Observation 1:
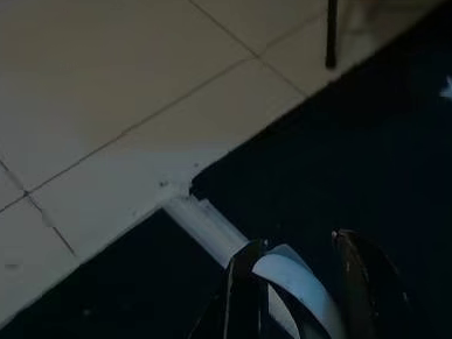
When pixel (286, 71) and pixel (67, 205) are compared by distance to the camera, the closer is pixel (67, 205).
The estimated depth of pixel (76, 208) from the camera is 33 in.
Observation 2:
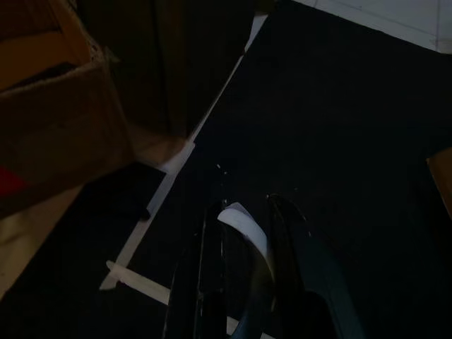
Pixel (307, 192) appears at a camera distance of 31 in.
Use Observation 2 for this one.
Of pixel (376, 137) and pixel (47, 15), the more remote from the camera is pixel (376, 137).
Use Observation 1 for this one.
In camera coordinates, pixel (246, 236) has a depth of 31 in.
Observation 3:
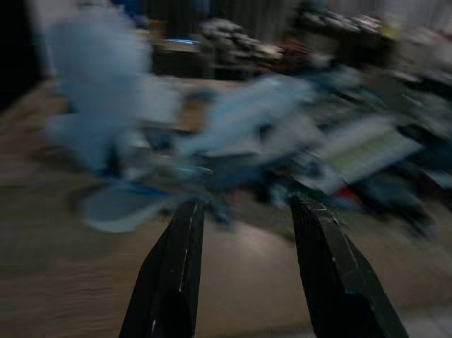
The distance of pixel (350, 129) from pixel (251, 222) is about 8 in.
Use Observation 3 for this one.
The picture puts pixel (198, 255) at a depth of 4 in.
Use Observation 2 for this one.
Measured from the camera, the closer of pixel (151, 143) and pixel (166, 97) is pixel (166, 97).
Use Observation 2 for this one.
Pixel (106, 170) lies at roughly 14 in from the camera.
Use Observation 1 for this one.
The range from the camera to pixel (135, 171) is 34 in.
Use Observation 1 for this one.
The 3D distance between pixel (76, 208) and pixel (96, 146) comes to 5 in.
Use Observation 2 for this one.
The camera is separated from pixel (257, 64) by 40 in.
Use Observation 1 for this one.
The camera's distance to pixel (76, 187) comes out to 34 in.
